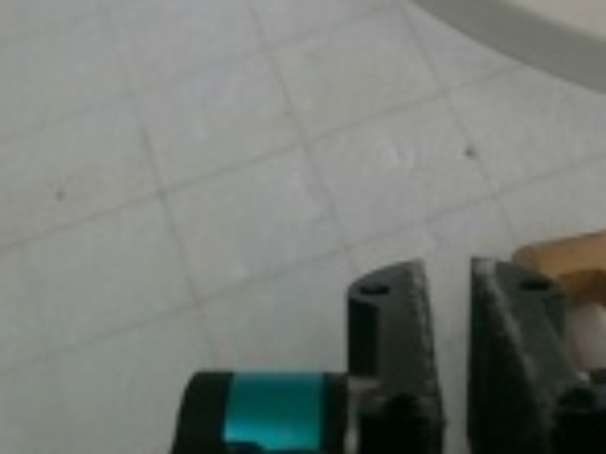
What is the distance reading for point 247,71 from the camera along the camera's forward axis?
15.0 centimetres

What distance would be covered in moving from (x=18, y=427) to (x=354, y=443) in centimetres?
7.0

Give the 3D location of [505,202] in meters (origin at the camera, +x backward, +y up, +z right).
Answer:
(-0.132, 0.004, 0.030)

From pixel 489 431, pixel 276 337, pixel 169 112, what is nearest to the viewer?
pixel 489 431

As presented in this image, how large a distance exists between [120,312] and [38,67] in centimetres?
4.9

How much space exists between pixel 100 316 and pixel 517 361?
73mm

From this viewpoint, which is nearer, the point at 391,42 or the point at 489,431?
the point at 489,431

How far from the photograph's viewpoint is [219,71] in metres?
0.15

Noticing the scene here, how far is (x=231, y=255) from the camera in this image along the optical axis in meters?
0.14

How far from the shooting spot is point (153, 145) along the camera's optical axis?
14.6 centimetres

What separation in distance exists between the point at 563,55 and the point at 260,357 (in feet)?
0.21

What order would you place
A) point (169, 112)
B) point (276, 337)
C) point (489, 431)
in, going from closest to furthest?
point (489, 431), point (276, 337), point (169, 112)

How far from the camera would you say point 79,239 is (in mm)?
140

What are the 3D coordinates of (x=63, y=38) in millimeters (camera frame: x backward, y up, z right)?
(-158, 32, -41)

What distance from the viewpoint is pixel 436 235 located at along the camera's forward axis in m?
0.13

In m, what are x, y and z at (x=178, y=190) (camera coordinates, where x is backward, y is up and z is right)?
(-0.141, 0.005, -0.019)

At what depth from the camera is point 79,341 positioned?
13.2cm

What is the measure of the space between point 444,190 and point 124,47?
61 millimetres

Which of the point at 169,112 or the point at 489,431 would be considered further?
the point at 169,112

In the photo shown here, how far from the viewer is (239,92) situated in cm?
14.8

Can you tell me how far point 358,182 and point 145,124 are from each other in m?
0.04

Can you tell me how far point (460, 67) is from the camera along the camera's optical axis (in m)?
0.14
